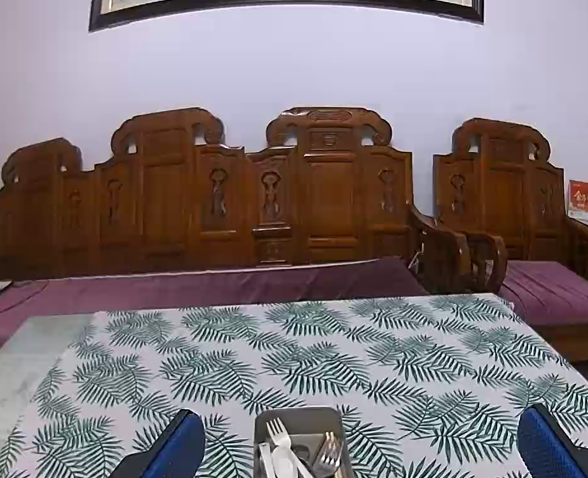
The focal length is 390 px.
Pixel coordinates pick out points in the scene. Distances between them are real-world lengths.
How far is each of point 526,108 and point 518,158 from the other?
10.66 inches

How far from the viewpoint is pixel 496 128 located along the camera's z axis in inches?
62.55

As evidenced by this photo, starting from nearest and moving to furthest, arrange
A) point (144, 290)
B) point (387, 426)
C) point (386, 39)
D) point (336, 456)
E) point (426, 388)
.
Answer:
1. point (336, 456)
2. point (387, 426)
3. point (426, 388)
4. point (144, 290)
5. point (386, 39)

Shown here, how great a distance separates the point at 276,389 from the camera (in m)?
0.65

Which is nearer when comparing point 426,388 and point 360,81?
point 426,388

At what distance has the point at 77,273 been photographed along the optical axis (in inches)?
64.19

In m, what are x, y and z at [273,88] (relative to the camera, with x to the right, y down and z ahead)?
(-0.105, -0.649, 1.597)

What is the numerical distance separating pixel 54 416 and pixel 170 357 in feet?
0.92

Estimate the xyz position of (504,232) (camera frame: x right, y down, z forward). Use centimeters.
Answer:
(95.6, -5.5, 161.3)

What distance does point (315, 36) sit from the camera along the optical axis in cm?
154.1

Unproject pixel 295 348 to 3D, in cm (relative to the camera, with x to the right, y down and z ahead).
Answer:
(0.0, 22.3, 78.3)

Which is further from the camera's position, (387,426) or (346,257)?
(346,257)

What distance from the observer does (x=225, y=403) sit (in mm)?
619

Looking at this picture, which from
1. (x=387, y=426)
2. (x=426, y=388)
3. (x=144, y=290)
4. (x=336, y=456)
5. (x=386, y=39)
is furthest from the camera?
(x=386, y=39)

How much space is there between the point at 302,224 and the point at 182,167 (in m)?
0.58

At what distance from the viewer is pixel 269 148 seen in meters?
1.62

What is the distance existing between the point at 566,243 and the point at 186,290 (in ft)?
5.62

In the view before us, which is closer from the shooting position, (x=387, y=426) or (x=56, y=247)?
(x=387, y=426)

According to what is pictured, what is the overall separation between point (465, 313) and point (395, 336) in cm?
22.8

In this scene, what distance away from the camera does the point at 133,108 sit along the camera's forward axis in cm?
160.4

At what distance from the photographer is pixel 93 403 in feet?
2.01

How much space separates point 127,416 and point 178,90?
1.40 meters

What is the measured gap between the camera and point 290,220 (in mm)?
1626
